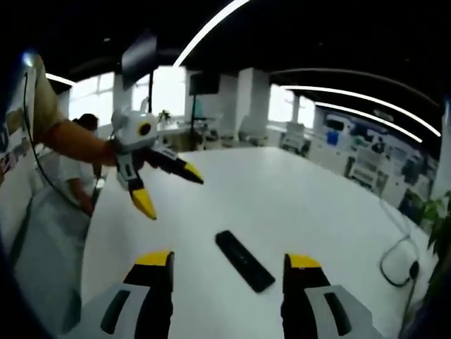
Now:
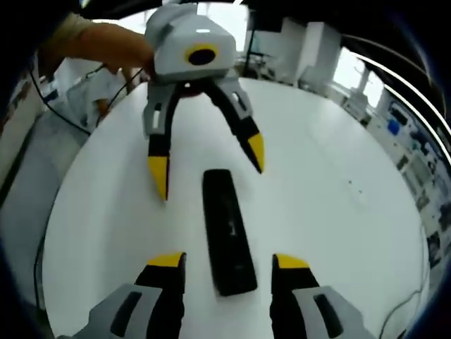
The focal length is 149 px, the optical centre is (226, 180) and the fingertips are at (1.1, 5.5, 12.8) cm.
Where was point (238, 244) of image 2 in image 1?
[252, 263]
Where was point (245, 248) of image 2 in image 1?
[257, 263]
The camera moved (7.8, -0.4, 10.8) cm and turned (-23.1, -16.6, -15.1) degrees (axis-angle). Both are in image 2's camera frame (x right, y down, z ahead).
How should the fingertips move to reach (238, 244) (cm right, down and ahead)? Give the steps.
Match in image 1: (252, 263)
Lens distortion: noticeable, but triangulation still works here
With the camera's turn undone = (252, 263) rotated by (23.1, 16.6, 15.1) degrees = (279, 208)
Shift in x = 279 - 238 = 41 px
Pixels from centre = 279 - 226 = 53 px
Depth = (focal length · move right - pixels from centre · move ahead) / shift = (149 · 7.8 - 53 · 10.8) / 41 = (1162.2 - 572.4) / 41 = 589.8 / 41 = 14.4 cm
Right of the camera ≈ 1.2 cm
Down from the camera ≈ 6.5 cm
From the fingertips = (right, down, depth) - fingertips = (1.2, 6.5, 14.4) - (1.1, 5.5, 12.8) = (0.1, 1.0, 1.6) cm
If I closed now, would that point be between the fingertips? no
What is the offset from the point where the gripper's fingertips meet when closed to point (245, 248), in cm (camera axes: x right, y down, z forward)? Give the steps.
Match in image 1: (257, 263)
Lens distortion: noticeable, but triangulation still works here
With the camera's turn undone = (257, 263) rotated by (23.1, 16.6, 15.1) degrees = (283, 210)
Shift in x = 283 - 245 = 38 px
Pixels from centre = 283 - 226 = 57 px
Depth = (focal length · move right - pixels from centre · move ahead) / shift = (149 · 7.8 - 57 · 10.8) / 38 = (1162.2 - 615.6) / 38 = 546.6 / 38 = 14.4 cm
Right of the camera ≈ 2.0 cm
Down from the camera ≈ 7.0 cm
From the fingertips = (right, down, depth) - fingertips = (2.0, 7.0, 14.4) - (1.1, 5.5, 12.8) = (0.9, 1.5, 1.6) cm
If I closed now, would that point be between the fingertips? no
